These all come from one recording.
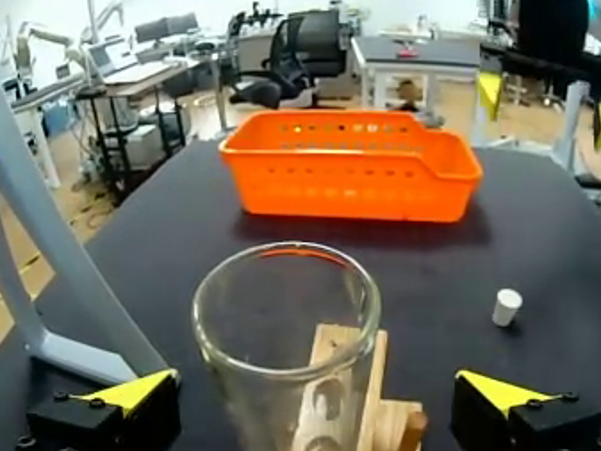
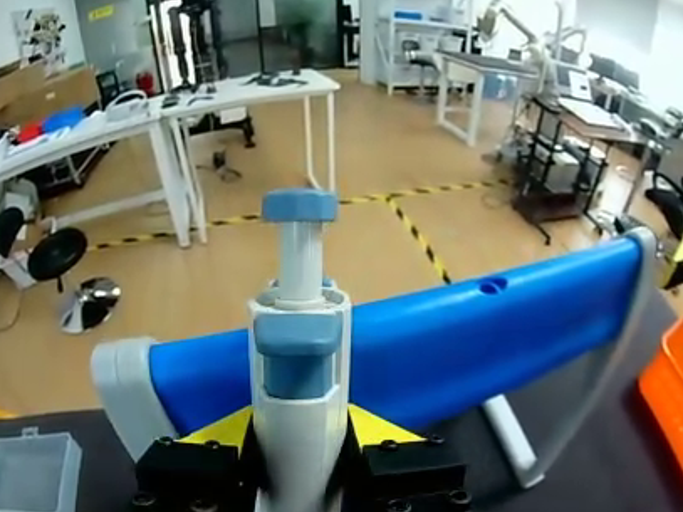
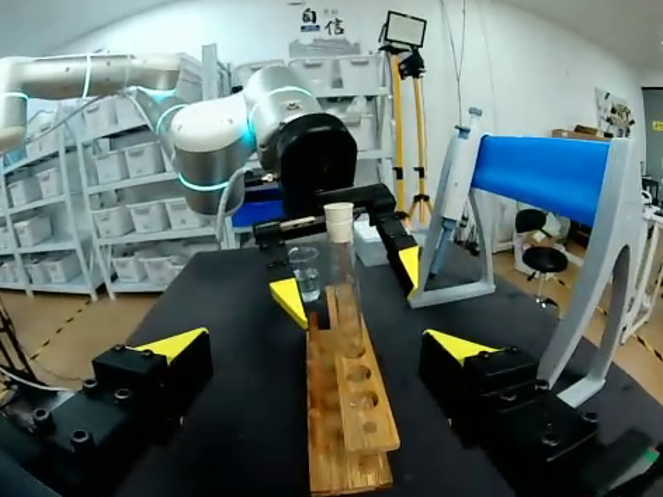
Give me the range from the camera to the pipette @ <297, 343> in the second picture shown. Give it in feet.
It's about 0.3 ft away.
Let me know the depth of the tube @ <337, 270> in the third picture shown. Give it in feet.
Roughly 0.7 ft from the viewpoint.
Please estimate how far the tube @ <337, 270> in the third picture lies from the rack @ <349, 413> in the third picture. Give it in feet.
approx 0.4 ft
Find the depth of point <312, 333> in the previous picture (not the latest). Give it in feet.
The depth is 0.3 ft.
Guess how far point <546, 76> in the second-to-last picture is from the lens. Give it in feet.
Roughly 6.7 ft.
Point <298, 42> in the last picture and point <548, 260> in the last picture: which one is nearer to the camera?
Point <548, 260> in the last picture is closer.
